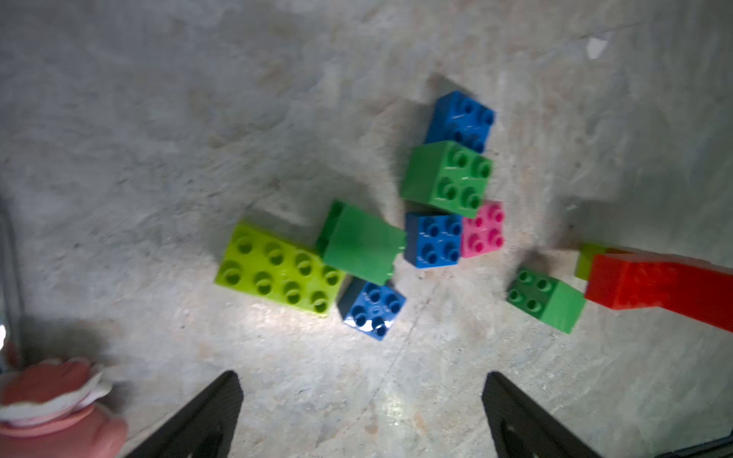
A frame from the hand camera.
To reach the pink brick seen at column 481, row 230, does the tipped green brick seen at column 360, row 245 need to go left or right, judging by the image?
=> right
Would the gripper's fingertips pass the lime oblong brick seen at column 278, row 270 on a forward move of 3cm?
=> nope
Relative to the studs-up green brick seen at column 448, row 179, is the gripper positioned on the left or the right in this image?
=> left
